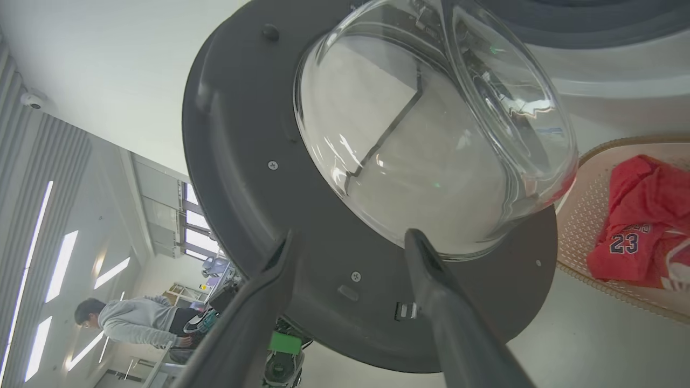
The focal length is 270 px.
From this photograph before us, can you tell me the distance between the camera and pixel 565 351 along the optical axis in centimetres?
45.8

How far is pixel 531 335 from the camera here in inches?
20.60

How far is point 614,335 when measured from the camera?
0.40 metres

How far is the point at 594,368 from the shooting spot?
1.342 ft

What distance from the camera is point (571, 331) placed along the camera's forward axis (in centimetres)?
46.1

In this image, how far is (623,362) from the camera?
0.38 metres

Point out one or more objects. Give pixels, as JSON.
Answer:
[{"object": "red jersey", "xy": [636, 232]}]
